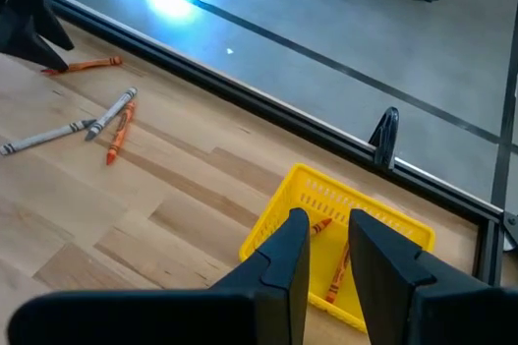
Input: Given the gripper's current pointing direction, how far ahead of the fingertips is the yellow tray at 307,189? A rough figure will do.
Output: 21 centimetres
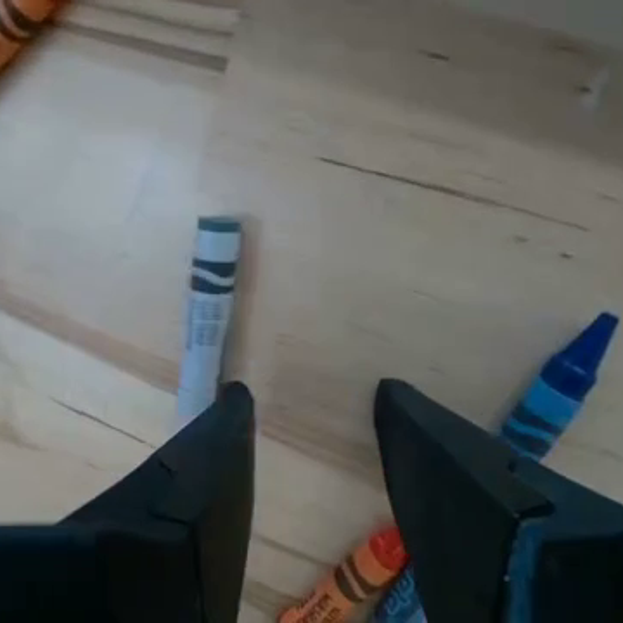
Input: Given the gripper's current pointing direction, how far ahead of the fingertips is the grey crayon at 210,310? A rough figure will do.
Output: 1 centimetre
